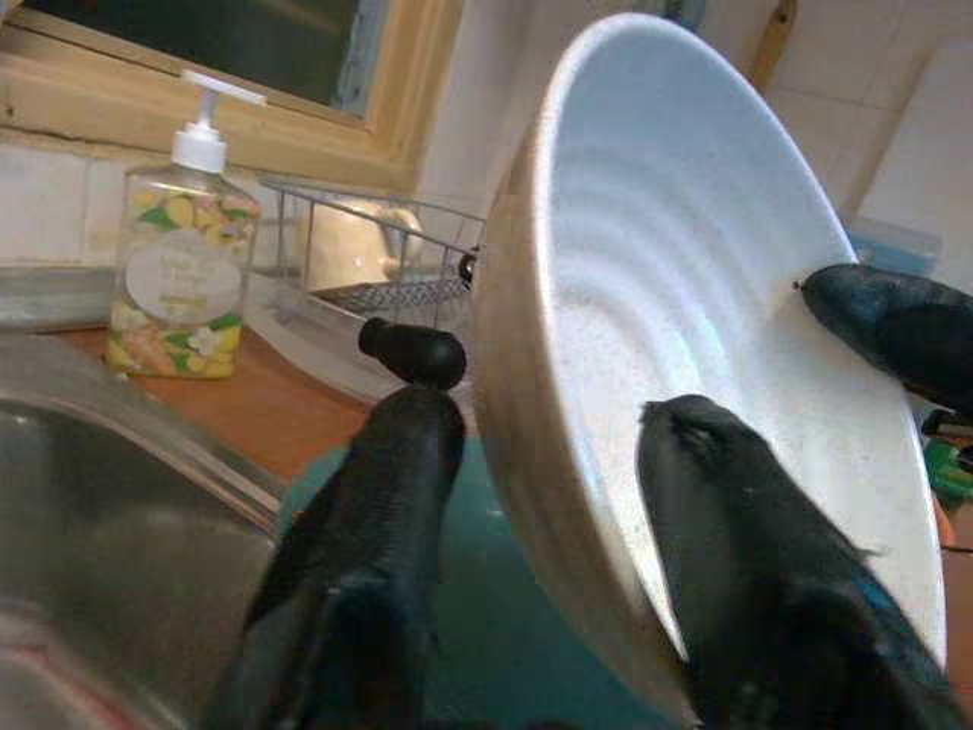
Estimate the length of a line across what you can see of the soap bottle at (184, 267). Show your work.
Actual span ≈ 18.1 cm
Edge pixels: (172, 376), (206, 77)
Apparent span = √((206 - 172)² + (376 - 77)²) = 301 px
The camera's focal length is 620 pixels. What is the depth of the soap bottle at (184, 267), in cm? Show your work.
Distance from the camera = focal length · actual span / apparent span = 620 · 18.1 / 301 = 37.3 cm
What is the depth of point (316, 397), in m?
0.429
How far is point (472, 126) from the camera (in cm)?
81.7
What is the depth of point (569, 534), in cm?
8.3
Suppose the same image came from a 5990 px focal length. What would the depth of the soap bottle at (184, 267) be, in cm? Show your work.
Distance from the camera = focal length · actual span / apparent span = 5990 · 18.1 / 301 = 360.2 cm
